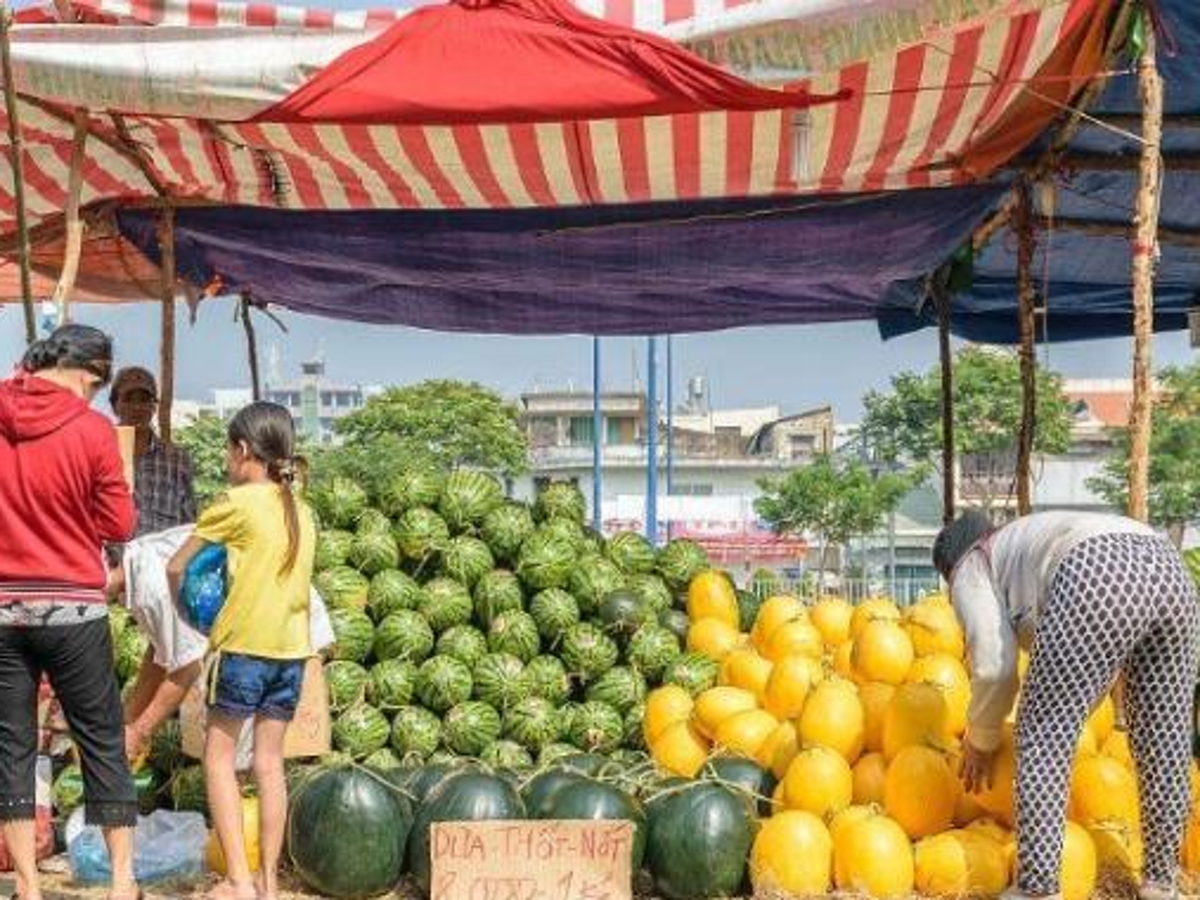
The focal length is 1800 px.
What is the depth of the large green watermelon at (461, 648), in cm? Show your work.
Edge pixels: (435, 645), (487, 645)
Actual size ~ 22.9 cm
Size in the image = 487 - 435 = 52 px
Depth = focal length * actual size / size in the image = 1800 * 22.9 / 52 = 792.7 cm
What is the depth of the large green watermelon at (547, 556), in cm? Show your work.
Edge pixels: (516, 559), (577, 559)
Actual size ~ 28.1 cm
Size in the image = 577 - 516 = 61 px
Depth = focal length * actual size / size in the image = 1800 * 28.1 / 61 = 829.2 cm
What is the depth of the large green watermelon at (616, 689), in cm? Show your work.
Edge pixels: (586, 691), (646, 691)
Actual size ~ 26.1 cm
Size in the image = 646 - 586 = 60 px
Depth = focal length * actual size / size in the image = 1800 * 26.1 / 60 = 783.0 cm
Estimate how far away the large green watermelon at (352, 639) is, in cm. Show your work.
Edge pixels: (353, 608), (353, 661)
Actual size ~ 22.8 cm
Size in the image = 661 - 608 = 53 px
Depth = focal length * actual size / size in the image = 1800 * 22.8 / 53 = 774.3 cm
